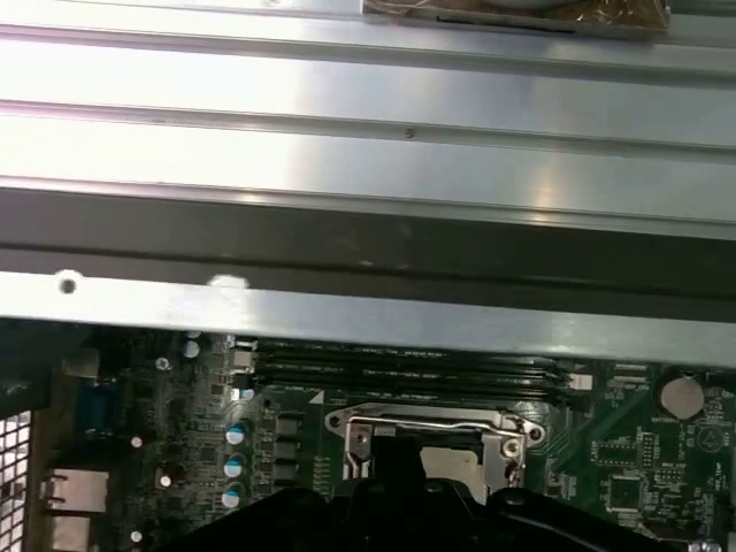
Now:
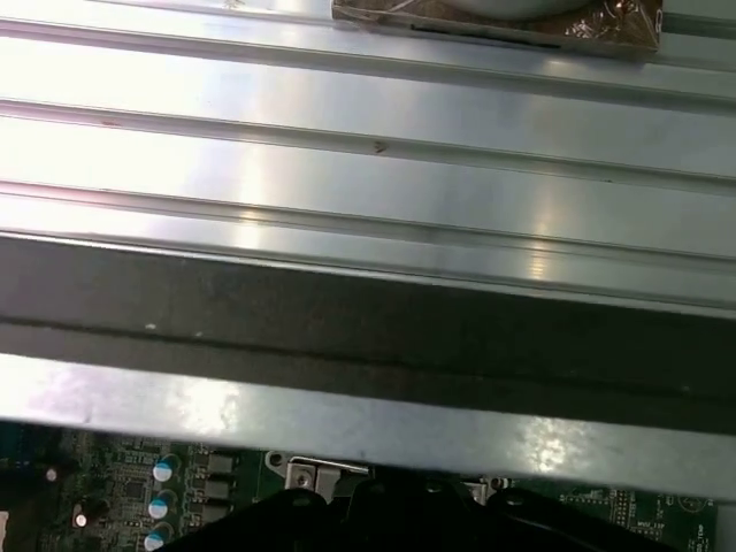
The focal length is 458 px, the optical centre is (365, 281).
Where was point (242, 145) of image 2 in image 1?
[283, 136]
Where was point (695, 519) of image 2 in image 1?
[713, 459]
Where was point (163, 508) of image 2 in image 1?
[238, 468]
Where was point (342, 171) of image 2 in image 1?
[377, 157]
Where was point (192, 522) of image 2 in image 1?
[262, 481]
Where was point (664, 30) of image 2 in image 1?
[673, 12]
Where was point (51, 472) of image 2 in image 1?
[136, 439]
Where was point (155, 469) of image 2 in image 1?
[228, 434]
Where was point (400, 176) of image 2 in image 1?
[431, 159]
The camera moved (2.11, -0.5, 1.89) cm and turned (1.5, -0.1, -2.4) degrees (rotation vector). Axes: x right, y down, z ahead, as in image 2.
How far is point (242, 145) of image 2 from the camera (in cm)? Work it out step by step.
Same point in image 1: (283, 136)
Lens distortion: small
With the camera's turn undone = (283, 136) rotated by (-1.5, 0.1, 2.4) degrees = (290, 146)
Parallax in x = 290 - 242 = 48 px
Pixels from centre = 290 - 365 = -75 px
Depth = (focal length × move right - pixels from centre × move ahead) / parallax = (458 × 2.11 - (-75) × 1.89) / 48 = (966.38 - (-141.75)) / 48 = 1108.13 / 48 = 23.1 cm
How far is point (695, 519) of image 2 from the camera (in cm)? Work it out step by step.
Same point in image 1: (713, 459)
Lens distortion: small
With the camera's turn undone = (713, 459) rotated by (-1.5, 0.1, 2.4) degrees = (710, 488)
Parallax in y = 488 - 519 = -31 px
Pixels from centre = 488 - 281 = 207 px
Depth = (focal length × move down - pixels from centre × move ahead) / parallax = (458 × (-0.5) - 207 × 1.89) / (-31) = (-229 - 391.23) / (-31) = -620.23 / (-31) = 20.0 cm
